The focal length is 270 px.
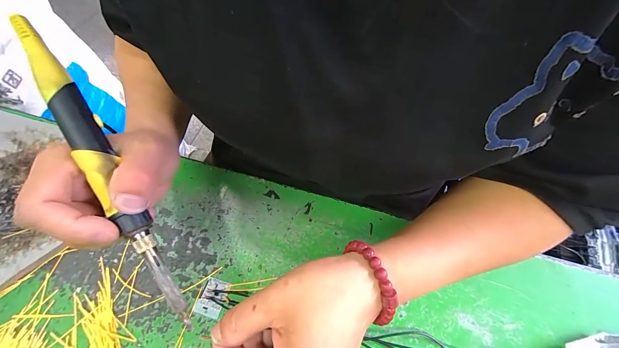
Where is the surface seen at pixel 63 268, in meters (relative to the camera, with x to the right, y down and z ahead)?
(-0.250, 0.095, 0.272)

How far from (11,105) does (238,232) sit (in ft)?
1.827

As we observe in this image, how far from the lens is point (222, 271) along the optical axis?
272mm

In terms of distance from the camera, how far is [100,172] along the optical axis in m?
0.154

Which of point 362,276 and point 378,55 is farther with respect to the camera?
point 362,276

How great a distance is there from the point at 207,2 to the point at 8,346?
0.335 meters

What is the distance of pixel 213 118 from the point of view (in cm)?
21.7

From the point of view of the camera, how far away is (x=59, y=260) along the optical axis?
10.83 inches

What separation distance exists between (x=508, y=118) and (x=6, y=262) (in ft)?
1.432

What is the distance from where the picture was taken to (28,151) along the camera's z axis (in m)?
0.325

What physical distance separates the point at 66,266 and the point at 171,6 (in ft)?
0.903

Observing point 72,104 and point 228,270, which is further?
point 228,270

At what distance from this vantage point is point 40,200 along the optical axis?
136 mm

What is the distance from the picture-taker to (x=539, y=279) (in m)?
0.279

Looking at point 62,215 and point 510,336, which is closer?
point 62,215

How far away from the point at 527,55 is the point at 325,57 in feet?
0.327

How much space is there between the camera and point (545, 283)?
277 mm

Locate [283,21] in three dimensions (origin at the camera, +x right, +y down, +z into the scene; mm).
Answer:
(-14, -86, 151)

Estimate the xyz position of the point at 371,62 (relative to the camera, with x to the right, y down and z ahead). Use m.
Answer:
(0.035, -0.063, 0.150)

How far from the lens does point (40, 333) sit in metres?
0.241

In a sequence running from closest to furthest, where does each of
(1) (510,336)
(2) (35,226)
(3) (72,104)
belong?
(2) (35,226) → (3) (72,104) → (1) (510,336)

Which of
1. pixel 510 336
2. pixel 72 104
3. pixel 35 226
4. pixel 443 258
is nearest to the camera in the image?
pixel 35 226

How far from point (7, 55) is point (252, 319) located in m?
0.645
